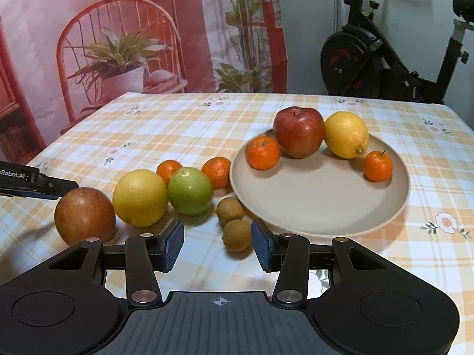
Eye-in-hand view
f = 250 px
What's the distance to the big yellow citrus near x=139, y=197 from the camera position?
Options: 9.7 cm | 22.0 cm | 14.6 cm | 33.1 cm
22.0 cm
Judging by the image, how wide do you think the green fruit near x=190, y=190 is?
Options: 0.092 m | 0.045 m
0.045 m
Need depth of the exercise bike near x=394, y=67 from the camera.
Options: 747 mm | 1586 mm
747 mm
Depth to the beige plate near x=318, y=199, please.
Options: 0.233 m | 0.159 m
0.233 m
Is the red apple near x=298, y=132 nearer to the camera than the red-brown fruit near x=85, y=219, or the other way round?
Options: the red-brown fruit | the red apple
the red-brown fruit
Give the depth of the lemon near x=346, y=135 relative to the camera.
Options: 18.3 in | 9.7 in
9.7 in
